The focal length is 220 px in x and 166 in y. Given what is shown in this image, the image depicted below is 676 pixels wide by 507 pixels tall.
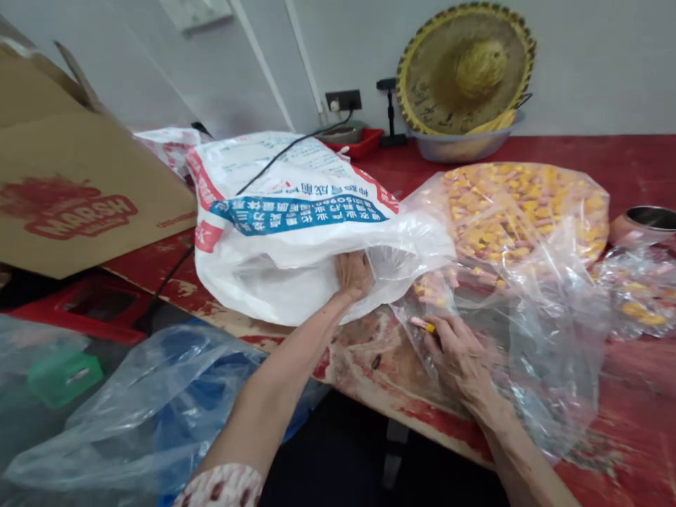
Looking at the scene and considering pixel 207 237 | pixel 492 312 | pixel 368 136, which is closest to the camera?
pixel 492 312

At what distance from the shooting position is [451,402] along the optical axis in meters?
0.288

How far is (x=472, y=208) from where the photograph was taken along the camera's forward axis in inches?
18.86

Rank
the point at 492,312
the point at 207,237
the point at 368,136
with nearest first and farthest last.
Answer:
the point at 492,312 → the point at 207,237 → the point at 368,136

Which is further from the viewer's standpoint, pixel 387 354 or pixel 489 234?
pixel 489 234

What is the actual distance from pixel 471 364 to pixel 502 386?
0.076 m

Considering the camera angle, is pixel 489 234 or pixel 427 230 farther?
pixel 489 234

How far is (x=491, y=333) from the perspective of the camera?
0.336 meters

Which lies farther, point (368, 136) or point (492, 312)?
point (368, 136)

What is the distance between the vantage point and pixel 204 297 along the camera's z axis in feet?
1.836

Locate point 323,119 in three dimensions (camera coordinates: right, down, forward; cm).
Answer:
(-6.3, -87.2, 109.8)

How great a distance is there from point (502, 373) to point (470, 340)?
85mm

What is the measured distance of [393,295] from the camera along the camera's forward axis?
402 mm

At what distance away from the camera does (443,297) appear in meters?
0.382

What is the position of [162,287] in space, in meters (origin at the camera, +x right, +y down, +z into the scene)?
(-0.447, 0.116, 0.602)

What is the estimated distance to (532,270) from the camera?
12.71 inches

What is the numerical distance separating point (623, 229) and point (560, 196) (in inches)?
5.18

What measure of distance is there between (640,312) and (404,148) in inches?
38.47

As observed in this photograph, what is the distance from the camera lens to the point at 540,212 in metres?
0.417

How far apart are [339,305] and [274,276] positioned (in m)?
0.209

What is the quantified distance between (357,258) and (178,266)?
1.669 ft

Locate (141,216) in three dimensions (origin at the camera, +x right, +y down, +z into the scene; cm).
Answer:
(-57.9, -14.5, 70.4)

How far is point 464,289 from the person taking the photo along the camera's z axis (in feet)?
1.303
